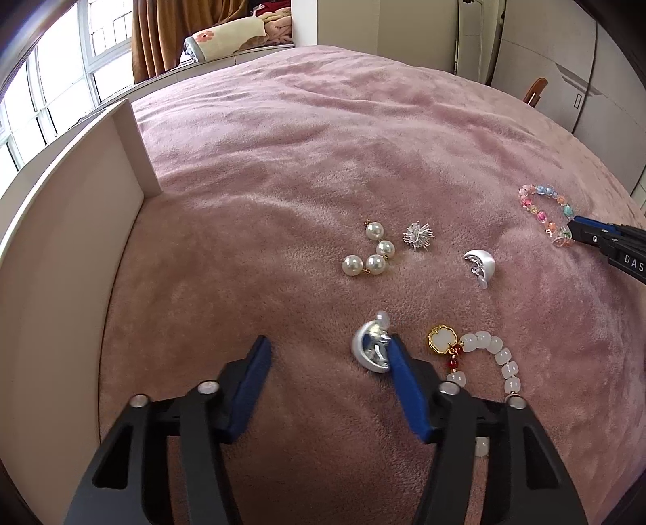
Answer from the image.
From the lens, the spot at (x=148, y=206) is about 172 mm away.
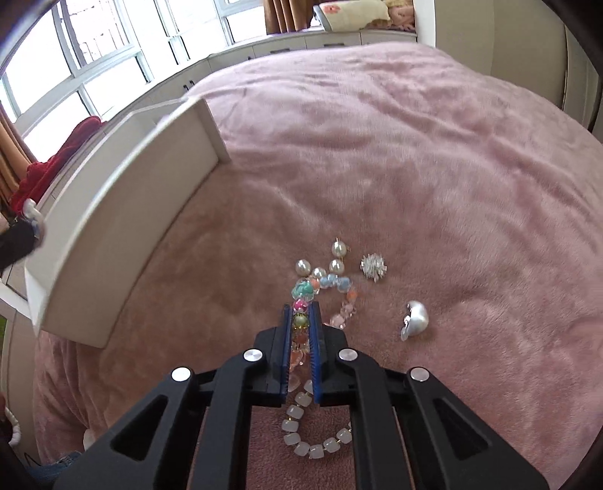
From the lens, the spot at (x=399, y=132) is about 237 mm away.
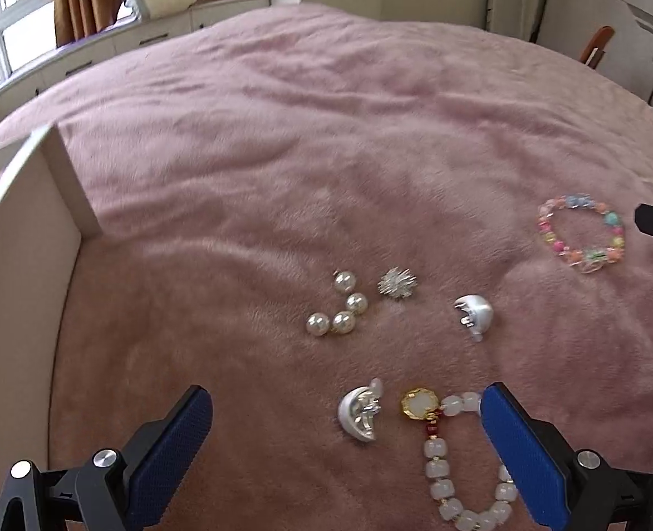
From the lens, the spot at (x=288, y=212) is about 229 mm away.
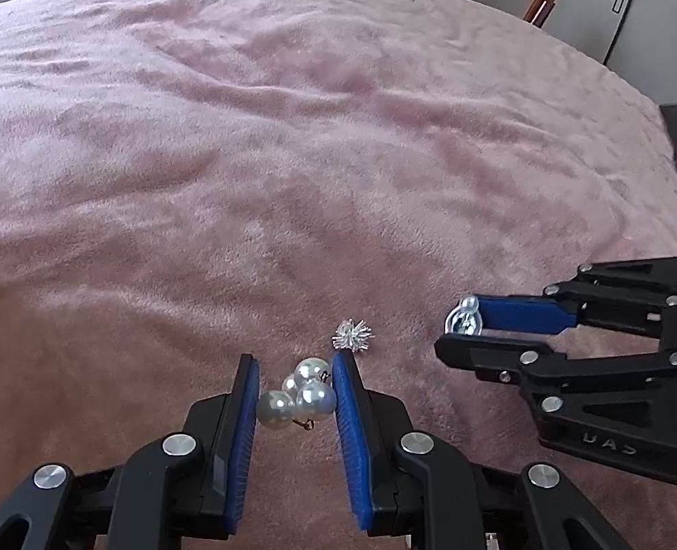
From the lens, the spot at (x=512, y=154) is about 320 mm away.
